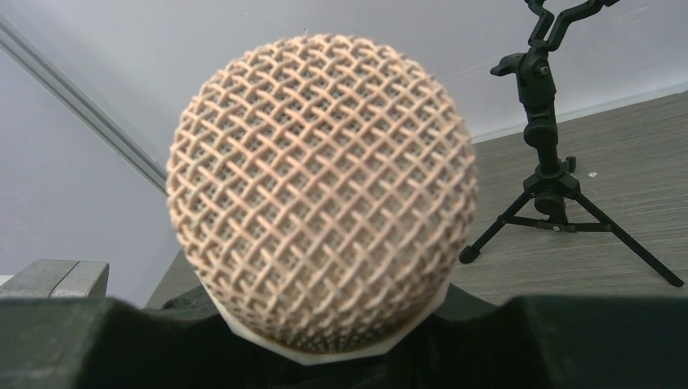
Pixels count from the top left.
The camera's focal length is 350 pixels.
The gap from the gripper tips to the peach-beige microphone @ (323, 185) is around 9.0cm.
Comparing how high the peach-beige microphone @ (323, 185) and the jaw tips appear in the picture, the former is higher.
